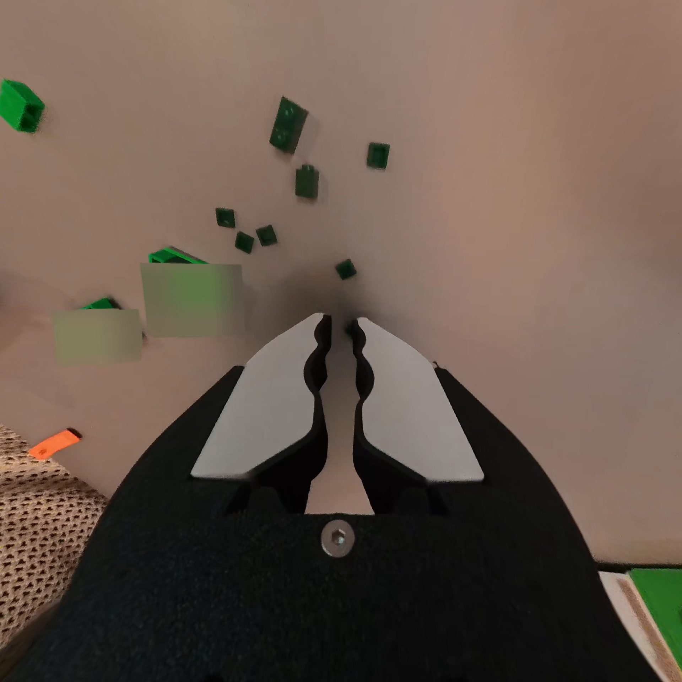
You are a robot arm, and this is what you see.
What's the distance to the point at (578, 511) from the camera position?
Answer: 8.1 in
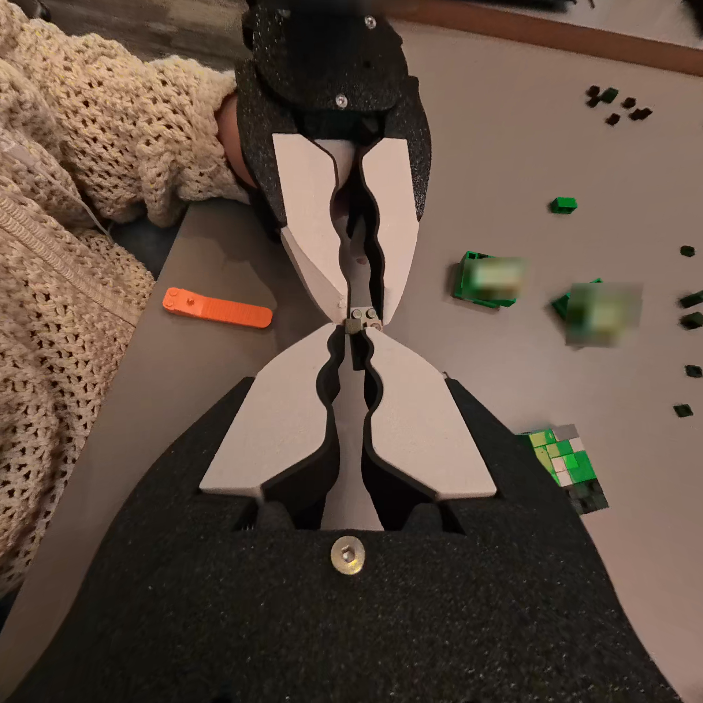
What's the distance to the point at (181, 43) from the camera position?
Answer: 47.0 in
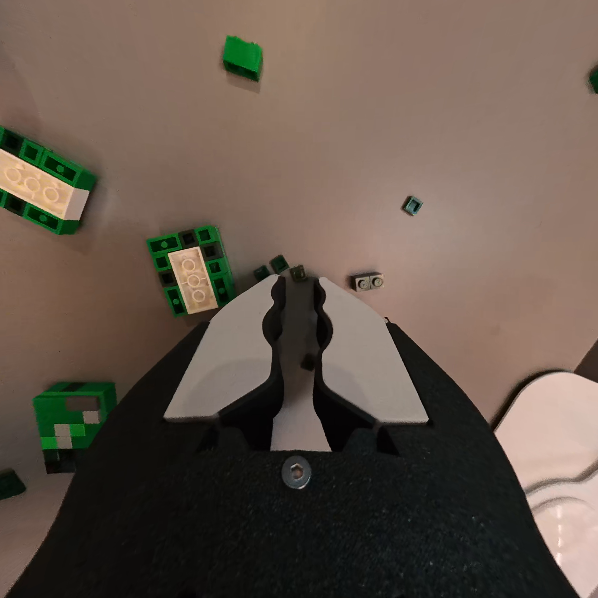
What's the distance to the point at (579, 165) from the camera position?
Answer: 5.5 in
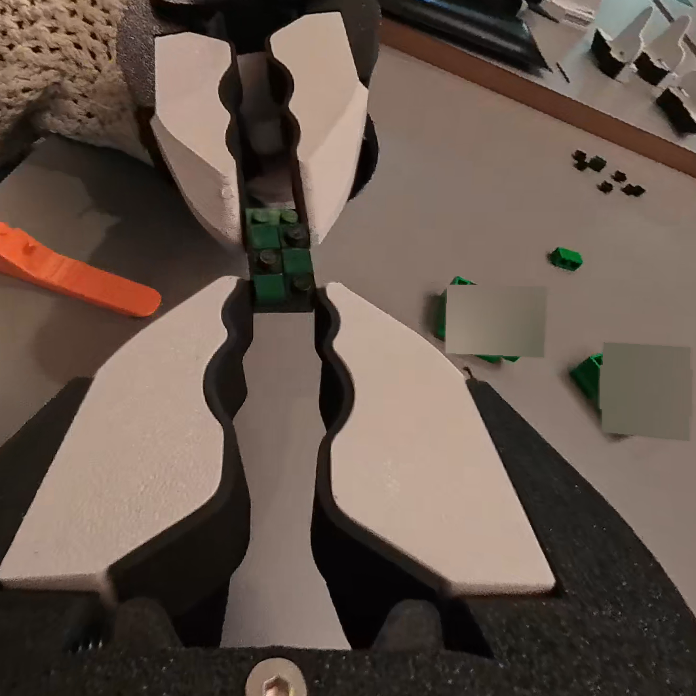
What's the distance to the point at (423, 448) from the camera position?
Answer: 3.3 in
